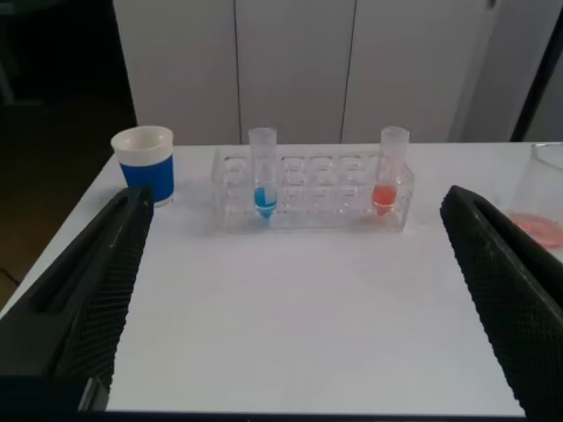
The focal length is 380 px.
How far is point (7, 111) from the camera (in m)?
2.839
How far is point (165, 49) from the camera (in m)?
1.168
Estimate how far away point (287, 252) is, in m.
0.446
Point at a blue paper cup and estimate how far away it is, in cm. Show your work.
Position in the image: (153, 169)
Edge pixels: (121, 165), (171, 165)
Apparent size = 171 − 121 = 50 px
Real size ≈ 6.3 cm
Depth = focal length × real size ÷ apparent size = 380 × 6.3 ÷ 50 = 47.9 cm
